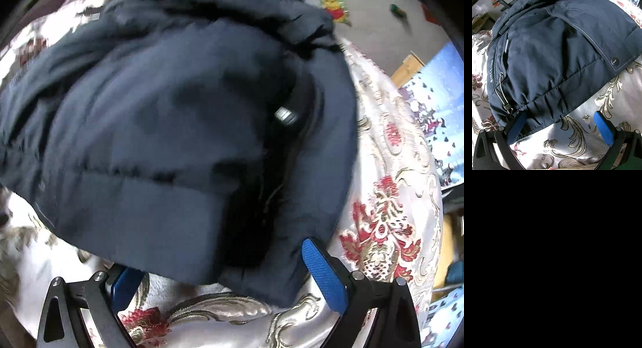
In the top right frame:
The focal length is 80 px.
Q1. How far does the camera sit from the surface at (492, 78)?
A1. 15.8 cm

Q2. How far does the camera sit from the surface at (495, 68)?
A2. 16.3 cm

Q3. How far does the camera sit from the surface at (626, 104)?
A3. 13.6 cm

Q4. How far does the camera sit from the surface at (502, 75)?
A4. 15.3 cm

